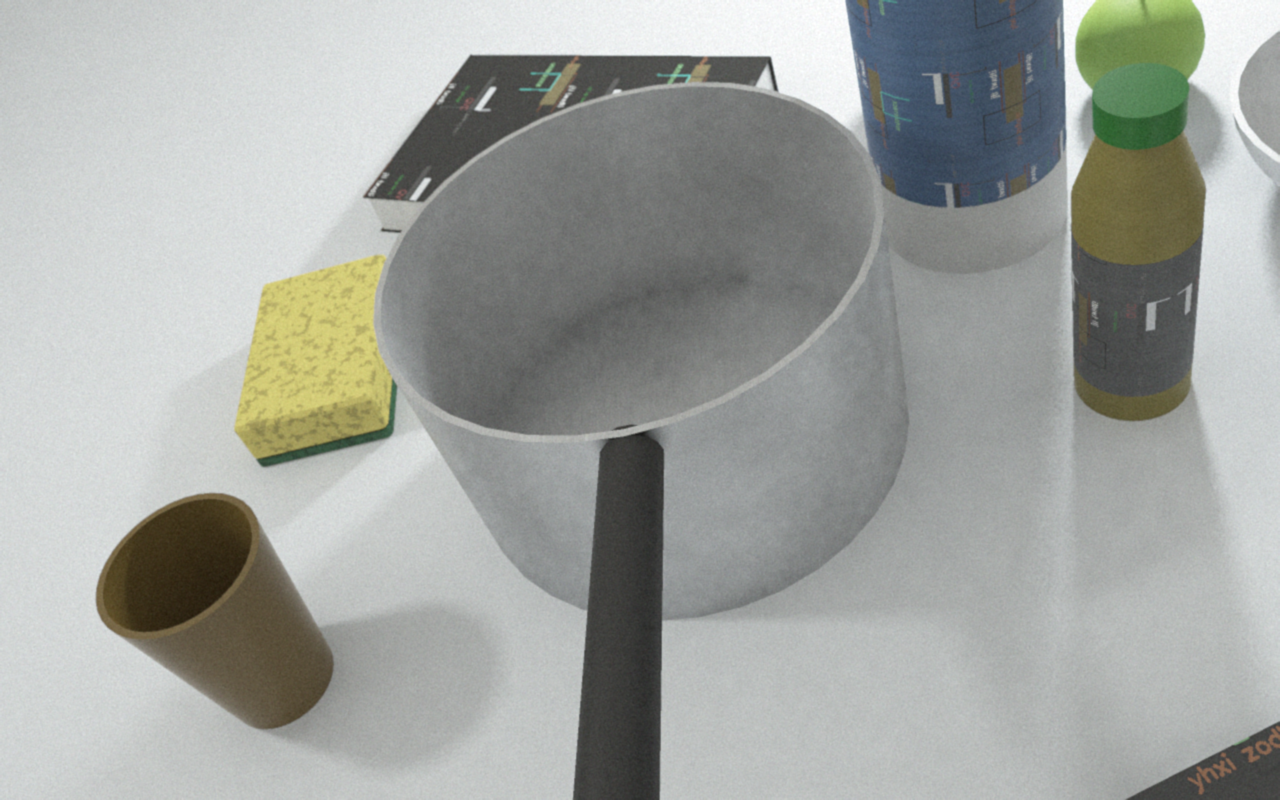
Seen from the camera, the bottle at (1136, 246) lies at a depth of 0.442 m.
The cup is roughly 0.059 m across.
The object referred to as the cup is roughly 0.099 m long.
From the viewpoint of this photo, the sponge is 0.616 m away.
